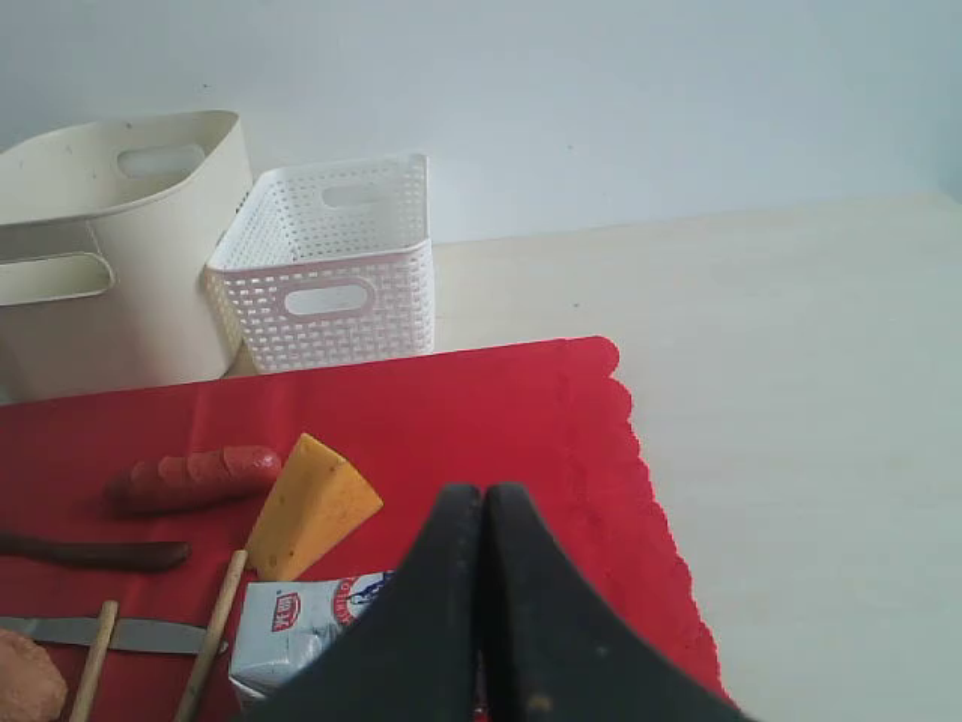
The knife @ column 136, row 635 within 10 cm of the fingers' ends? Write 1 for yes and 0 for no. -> 0
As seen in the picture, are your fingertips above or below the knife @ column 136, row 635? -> The fingertips appear above the knife @ column 136, row 635 in the picture.
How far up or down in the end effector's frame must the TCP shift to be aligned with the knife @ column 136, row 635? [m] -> Move 0.174 m down.
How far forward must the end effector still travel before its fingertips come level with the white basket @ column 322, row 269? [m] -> Looks like 0.354 m.
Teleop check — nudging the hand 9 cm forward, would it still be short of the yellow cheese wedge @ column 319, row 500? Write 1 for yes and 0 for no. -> 1
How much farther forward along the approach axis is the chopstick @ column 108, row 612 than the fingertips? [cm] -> Approx. 17.9 cm.
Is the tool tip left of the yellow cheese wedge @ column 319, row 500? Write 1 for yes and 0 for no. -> 0
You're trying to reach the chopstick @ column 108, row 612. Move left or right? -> My answer: left.
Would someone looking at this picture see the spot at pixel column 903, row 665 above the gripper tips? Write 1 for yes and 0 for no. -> 0.
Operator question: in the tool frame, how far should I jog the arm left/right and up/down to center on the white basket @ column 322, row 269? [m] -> Shift 0.094 m left and 0.056 m down.
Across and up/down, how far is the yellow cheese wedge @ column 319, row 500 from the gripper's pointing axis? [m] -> You'd move 0.074 m left and 0.130 m down.
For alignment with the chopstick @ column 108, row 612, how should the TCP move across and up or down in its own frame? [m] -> Shift 0.168 m left and 0.170 m down.
